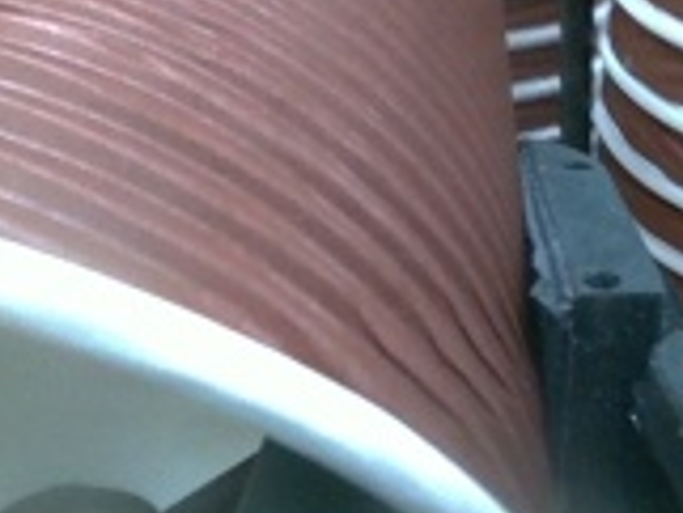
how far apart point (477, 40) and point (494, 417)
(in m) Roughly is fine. 0.05 metres
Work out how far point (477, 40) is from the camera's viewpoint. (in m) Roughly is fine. 0.10 metres
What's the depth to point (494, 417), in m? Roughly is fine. 0.07 metres
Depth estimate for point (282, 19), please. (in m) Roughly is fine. 0.07 metres
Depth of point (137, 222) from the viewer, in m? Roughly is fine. 0.05 metres
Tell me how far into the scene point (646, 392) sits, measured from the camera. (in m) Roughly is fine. 0.07 metres
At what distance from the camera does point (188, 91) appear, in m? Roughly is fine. 0.06 metres
